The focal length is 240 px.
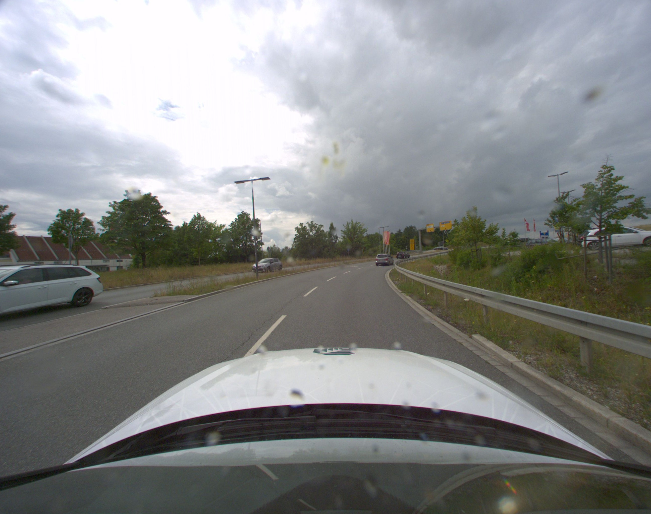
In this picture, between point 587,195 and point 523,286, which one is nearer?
point 587,195

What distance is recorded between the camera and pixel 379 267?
94.9ft

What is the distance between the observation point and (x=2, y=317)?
6.55 metres

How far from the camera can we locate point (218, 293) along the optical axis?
10213 millimetres

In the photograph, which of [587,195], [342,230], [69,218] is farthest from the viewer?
[342,230]

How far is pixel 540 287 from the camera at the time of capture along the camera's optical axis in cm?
1188

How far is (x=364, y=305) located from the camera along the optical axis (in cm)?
757

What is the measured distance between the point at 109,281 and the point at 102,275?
331 mm

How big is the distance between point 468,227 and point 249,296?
1967 centimetres

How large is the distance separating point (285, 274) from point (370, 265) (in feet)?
57.1

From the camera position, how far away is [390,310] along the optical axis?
6901mm

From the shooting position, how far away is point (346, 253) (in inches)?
2335

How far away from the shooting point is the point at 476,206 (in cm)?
2049

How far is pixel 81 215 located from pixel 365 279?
105ft

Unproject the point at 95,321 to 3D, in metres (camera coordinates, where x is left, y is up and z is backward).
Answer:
(5.72, -1.60, -5.94)

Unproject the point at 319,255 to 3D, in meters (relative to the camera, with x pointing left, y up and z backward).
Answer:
(2.45, 0.10, -54.01)

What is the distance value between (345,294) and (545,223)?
24.4 m

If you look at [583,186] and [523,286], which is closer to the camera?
[583,186]

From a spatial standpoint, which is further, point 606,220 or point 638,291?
point 606,220

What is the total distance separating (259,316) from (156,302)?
14.6 feet

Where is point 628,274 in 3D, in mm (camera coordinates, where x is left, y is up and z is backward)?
(-11186, -690, -9128)

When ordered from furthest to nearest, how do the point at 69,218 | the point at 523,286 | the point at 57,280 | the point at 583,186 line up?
the point at 69,218 > the point at 523,286 > the point at 583,186 > the point at 57,280

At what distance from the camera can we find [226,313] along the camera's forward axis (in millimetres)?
6542
